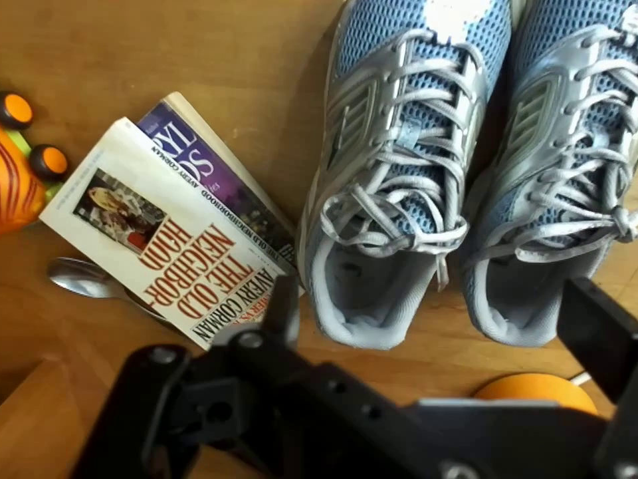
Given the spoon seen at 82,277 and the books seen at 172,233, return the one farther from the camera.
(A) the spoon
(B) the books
(A)
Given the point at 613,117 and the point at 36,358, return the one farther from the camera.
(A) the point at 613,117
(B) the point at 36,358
(B)
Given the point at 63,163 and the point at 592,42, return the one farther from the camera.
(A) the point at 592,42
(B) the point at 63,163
(B)
